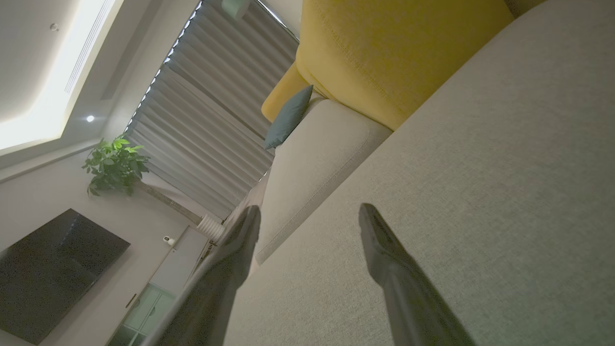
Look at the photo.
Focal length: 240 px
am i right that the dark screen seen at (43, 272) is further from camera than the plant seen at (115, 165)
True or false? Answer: false
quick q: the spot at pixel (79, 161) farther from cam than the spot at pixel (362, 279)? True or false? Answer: true
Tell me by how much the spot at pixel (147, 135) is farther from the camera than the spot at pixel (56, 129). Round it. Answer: 1.0 metres
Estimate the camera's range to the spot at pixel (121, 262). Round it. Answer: 2.5 metres
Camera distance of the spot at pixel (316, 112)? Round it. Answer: 1.4 metres
